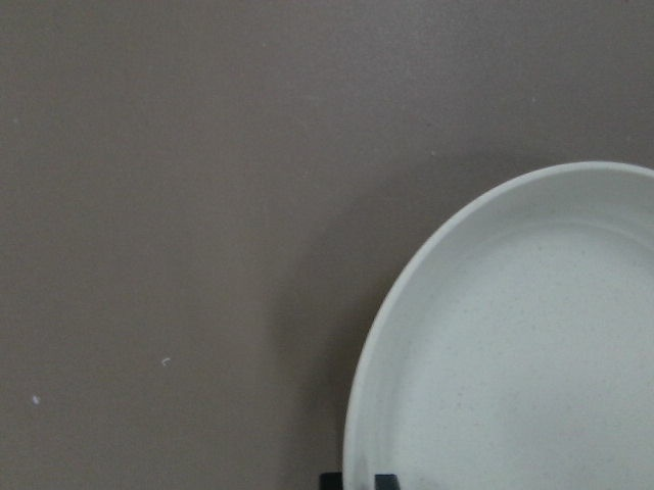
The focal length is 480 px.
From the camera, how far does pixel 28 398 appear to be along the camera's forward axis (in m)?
0.148

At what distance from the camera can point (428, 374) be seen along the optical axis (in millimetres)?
170

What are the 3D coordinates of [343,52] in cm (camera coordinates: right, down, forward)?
(0.6, -7.4, 18.1)

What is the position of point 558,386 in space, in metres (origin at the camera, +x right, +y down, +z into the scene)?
(0.088, 0.053, 0.182)

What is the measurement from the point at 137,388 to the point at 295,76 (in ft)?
0.402

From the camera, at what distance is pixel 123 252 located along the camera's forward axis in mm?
158

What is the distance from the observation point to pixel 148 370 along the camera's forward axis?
15.7cm

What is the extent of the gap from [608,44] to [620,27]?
12mm

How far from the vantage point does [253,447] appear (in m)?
0.163

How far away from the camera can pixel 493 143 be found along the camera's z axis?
0.194 m

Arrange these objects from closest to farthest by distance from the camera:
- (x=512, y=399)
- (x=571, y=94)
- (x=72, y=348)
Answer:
(x=72, y=348)
(x=512, y=399)
(x=571, y=94)

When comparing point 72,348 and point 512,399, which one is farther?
point 512,399

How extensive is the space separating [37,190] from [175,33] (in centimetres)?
7.1

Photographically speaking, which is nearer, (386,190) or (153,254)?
(153,254)

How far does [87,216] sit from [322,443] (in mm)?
112

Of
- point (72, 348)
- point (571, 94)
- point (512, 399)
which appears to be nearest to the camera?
point (72, 348)

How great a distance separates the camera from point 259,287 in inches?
6.59

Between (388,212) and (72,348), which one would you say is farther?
(388,212)

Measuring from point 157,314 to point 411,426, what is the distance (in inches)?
3.76

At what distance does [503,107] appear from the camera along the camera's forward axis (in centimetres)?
19.6

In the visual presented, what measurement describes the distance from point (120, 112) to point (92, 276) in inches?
2.19

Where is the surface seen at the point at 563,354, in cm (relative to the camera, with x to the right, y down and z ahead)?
(9.1, 4.1, 18.3)

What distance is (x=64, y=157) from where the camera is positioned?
0.156m
